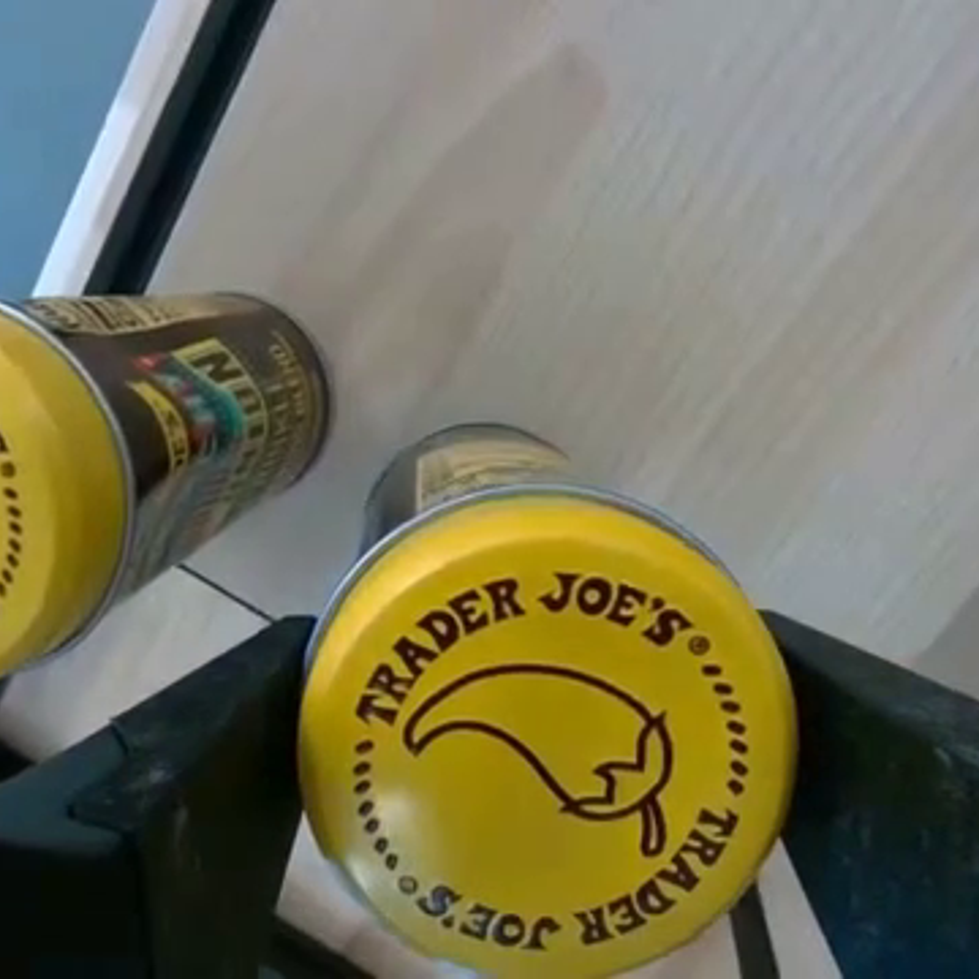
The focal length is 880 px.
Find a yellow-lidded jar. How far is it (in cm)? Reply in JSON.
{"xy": [550, 708], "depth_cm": 8.2}
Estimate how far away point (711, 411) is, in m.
0.190
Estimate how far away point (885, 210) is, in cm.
17.5
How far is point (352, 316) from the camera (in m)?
0.198
